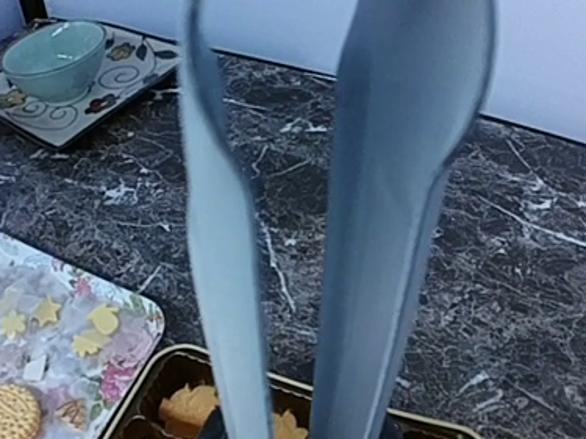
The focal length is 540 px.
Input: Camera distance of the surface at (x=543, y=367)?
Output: about 32.0 cm
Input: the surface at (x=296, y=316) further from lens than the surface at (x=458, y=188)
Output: no
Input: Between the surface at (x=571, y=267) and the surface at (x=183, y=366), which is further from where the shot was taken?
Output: the surface at (x=571, y=267)
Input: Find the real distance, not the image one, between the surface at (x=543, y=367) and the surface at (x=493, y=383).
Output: about 3.8 cm
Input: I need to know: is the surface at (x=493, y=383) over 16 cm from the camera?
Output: yes
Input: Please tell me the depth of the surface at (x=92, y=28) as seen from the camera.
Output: about 52.5 cm
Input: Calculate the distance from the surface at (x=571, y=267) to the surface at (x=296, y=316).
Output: about 21.3 cm
